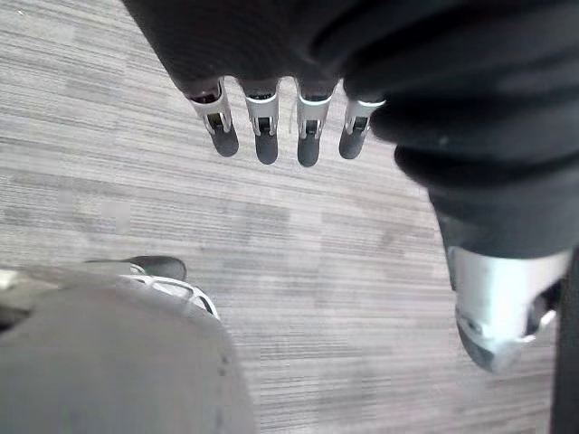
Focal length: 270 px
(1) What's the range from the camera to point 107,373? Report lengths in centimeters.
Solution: 10.8
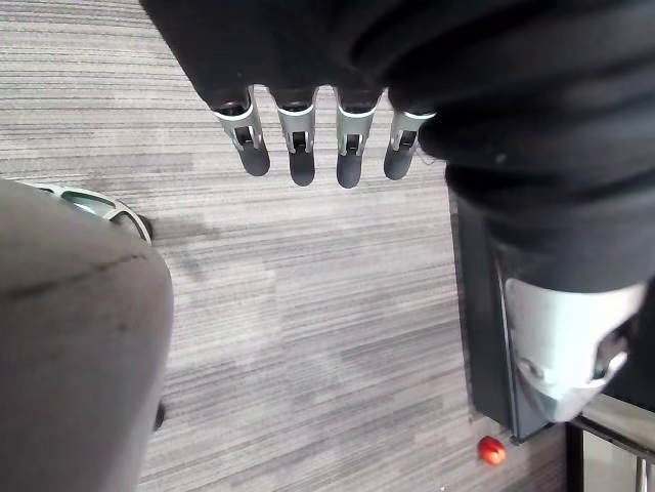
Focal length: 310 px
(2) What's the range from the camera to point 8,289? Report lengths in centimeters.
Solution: 9.4
